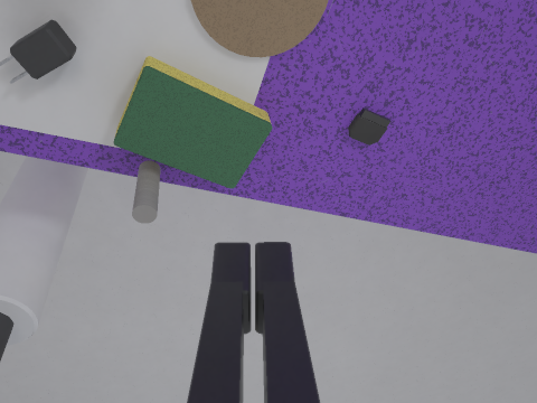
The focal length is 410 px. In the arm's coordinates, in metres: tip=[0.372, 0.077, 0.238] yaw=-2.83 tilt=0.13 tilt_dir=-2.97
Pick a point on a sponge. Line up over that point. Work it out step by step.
Sponge: pixel (190, 124)
Where the gripper would land: (208, 8)
Gap right in the picture: about -0.019 m
Gap up in the picture: about -0.077 m
Picture right, in the arm's axes = (cos(yaw), sin(yaw)) = (cos(-2.83), sin(-2.83)) = (-0.952, -0.307)
Picture up, in the arm's axes = (-sin(yaw), cos(yaw)) = (0.307, -0.952)
Move = gap right * picture right + gap up * picture up = -0.019 * (-0.952, -0.307) + (-0.077) * (0.307, -0.952) = (-0.006, 0.079) m
New position = tip + move = (0.372, 0.077) + (-0.006, 0.079) = (0.366, 0.156) m
Length of the move = sqrt((-0.006)^2 + 0.079^2) = 0.079 m
Lined up already (within 0.02 m)? 0.079 >= 0.02, so no
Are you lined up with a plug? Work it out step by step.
Plug: pixel (41, 50)
Where the gripper would land: (208, 8)
Gap right in the picture: about -0.111 m
Gap up in the picture: about -0.019 m
Picture right, in the arm's axes = (cos(yaw), sin(yaw)) = (cos(-2.83), sin(-2.83)) = (-0.952, -0.307)
Picture up, in the arm's axes = (-sin(yaw), cos(yaw)) = (0.307, -0.952)
Move = gap right * picture right + gap up * picture up = -0.111 * (-0.952, -0.307) + (-0.019) * (0.307, -0.952) = (0.100, 0.052) m
New position = tip + move = (0.372, 0.077) + (0.100, 0.052) = (0.472, 0.129) m
Length of the move = sqrt(0.100^2 + 0.052^2) = 0.113 m
Lined up (within 0.02 m)? 0.113 >= 0.02, so no
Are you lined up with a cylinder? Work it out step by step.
Cylinder: pixel (147, 193)
Where the gripper would land: (208, 8)
Gap right in the picture: about -0.059 m
Gap up in the picture: about -0.124 m
Picture right, in the arm's axes = (cos(yaw), sin(yaw)) = (cos(-2.83), sin(-2.83)) = (-0.952, -0.307)
Picture up, in the arm's axes = (-sin(yaw), cos(yaw)) = (0.307, -0.952)
Move = gap right * picture right + gap up * picture up = -0.059 * (-0.952, -0.307) + (-0.124) * (0.307, -0.952) = (0.018, 0.136) m
New position = tip + move = (0.372, 0.077) + (0.018, 0.136) = (0.390, 0.213) m
Length of the move = sqrt(0.018^2 + 0.136^2) = 0.137 m
Lined up (within 0.02 m)? 0.137 >= 0.02, so no
